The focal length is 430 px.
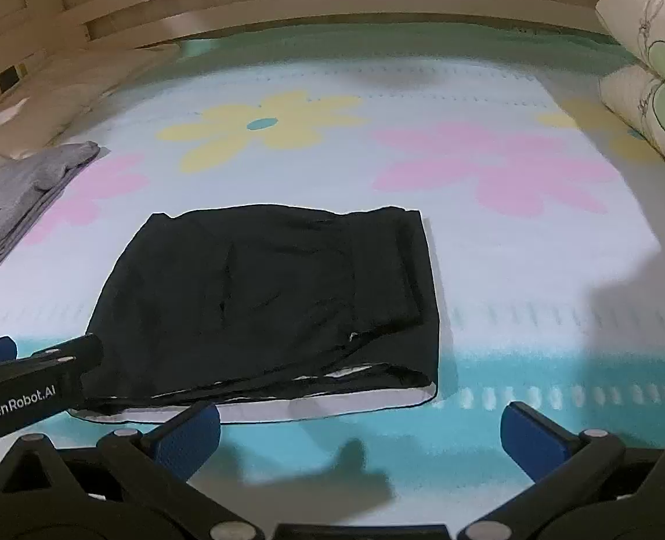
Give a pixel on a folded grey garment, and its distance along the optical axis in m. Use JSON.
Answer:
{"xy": [10, 199], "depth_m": 0.555}

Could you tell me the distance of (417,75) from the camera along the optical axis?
2.496 ft

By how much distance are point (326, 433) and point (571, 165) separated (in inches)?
17.88

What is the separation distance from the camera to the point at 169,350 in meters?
0.33

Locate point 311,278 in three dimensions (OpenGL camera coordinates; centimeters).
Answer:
(-1.9, -0.7, -38.1)

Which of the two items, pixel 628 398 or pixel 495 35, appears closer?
pixel 628 398

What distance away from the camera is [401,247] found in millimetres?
385

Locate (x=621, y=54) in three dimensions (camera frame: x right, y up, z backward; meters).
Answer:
(0.763, 0.617, -0.886)

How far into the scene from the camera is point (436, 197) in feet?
1.50

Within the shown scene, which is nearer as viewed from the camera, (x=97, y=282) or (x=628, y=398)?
(x=628, y=398)

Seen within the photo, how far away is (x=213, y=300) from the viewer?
1.227 ft

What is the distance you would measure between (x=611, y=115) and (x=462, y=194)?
1.371 ft

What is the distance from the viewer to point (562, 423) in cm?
25.4

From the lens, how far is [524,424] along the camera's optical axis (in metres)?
0.11

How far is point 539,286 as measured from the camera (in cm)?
34.9

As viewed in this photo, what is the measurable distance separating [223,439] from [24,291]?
1.155 feet

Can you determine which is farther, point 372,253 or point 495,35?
point 495,35

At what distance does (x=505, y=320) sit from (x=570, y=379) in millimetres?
73
